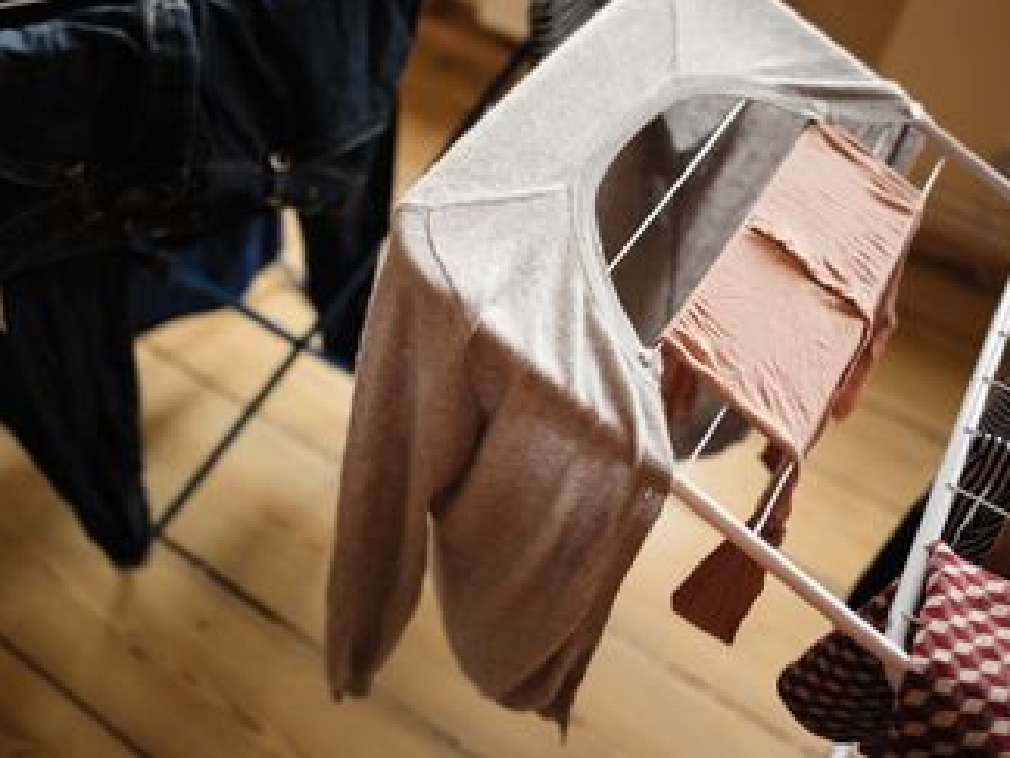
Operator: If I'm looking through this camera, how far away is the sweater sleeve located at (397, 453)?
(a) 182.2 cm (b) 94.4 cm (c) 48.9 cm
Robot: b
